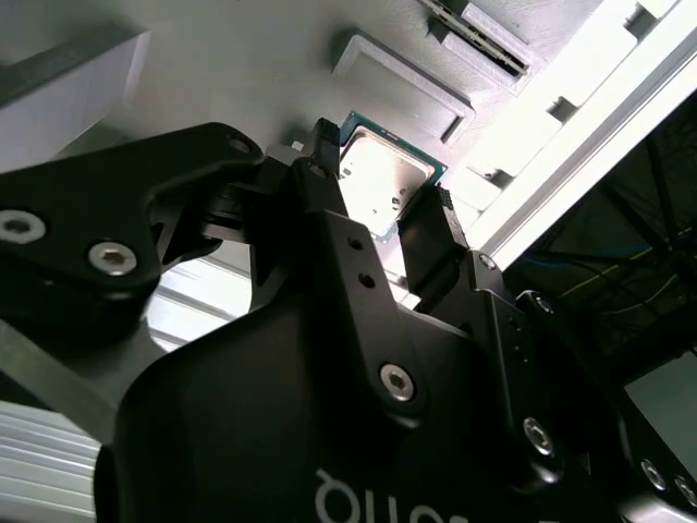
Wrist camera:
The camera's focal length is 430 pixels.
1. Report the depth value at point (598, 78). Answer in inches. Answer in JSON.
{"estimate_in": 7.1}
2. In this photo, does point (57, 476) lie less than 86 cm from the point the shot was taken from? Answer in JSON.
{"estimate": true}
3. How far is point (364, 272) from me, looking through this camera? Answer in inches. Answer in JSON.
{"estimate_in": 3.4}
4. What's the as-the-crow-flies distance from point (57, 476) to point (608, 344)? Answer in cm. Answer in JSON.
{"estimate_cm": 164.7}
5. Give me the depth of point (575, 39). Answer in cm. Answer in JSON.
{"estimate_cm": 17.2}
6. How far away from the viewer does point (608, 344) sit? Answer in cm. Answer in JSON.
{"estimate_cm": 152.3}
